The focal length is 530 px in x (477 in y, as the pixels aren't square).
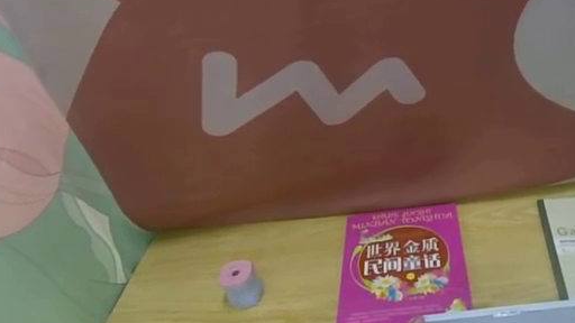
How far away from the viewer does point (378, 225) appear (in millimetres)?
794

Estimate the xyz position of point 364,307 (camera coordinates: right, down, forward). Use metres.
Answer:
(0.098, 0.201, 0.693)

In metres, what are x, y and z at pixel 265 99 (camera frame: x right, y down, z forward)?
(-0.027, -0.090, 0.710)

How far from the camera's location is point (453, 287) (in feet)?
2.208

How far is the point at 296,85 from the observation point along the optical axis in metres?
0.692

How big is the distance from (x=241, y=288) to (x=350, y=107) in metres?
0.295

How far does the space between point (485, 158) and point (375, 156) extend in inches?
6.51

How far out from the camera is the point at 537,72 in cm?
63.9

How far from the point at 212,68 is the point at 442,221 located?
1.284 feet

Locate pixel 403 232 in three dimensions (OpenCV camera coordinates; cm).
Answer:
(16.3, 11.4, 76.3)

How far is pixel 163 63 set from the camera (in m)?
0.694

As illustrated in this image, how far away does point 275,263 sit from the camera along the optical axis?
818mm

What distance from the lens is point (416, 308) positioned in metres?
0.667

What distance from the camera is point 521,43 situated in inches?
24.23

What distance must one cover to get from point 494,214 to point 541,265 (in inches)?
4.56

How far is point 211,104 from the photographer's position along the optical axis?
0.725 m
